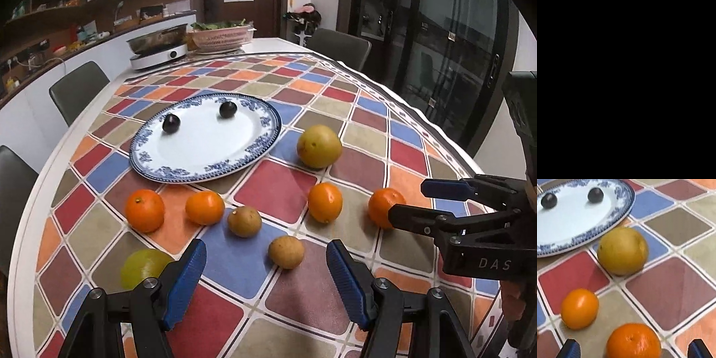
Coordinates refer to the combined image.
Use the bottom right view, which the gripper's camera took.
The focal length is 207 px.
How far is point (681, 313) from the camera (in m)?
0.182
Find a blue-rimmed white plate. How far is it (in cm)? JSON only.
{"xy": [550, 237], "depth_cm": 26.8}
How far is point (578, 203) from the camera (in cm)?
31.8
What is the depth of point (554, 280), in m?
0.224
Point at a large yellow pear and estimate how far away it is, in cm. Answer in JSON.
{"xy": [622, 250], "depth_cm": 18.2}
